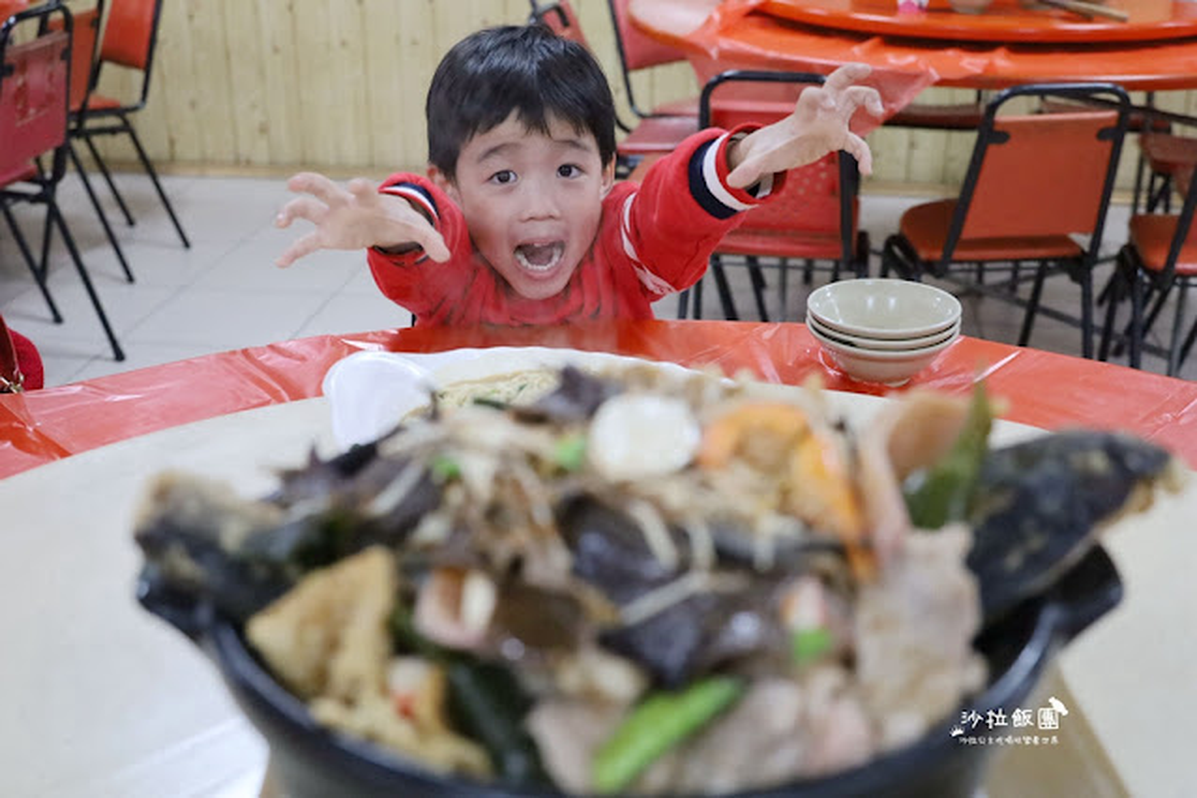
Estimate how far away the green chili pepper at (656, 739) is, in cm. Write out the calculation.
Opposite edges: (594, 787), (736, 677)
Actual size ≈ 6.6 cm
Size in the image = √((736 - 594)² + (787 - 677)²) = 180 px
Focal length ≈ 1150 px
Depth = focal length × actual size / size in the image = 1150 × 6.6 / 180 = 42.2 cm
